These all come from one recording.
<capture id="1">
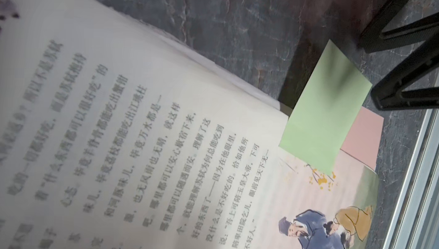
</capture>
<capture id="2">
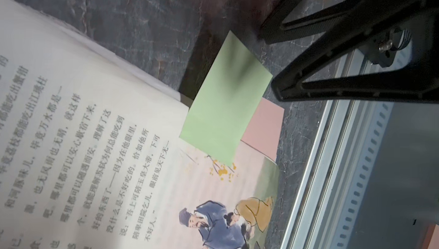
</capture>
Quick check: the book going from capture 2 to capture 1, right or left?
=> Right
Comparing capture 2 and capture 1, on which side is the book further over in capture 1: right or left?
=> Right
